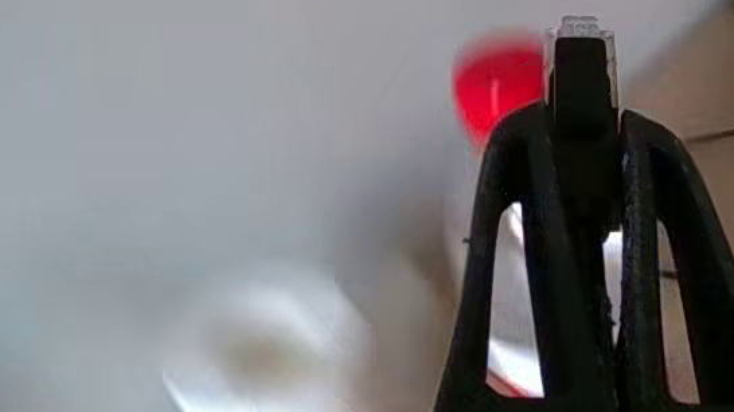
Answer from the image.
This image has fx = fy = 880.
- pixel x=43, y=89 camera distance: 35.1 cm.
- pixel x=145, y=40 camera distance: 36.9 cm.
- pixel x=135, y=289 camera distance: 39.6 cm.
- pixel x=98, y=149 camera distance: 37.0 cm.
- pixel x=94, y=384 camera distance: 39.7 cm.
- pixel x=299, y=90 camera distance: 42.0 cm.
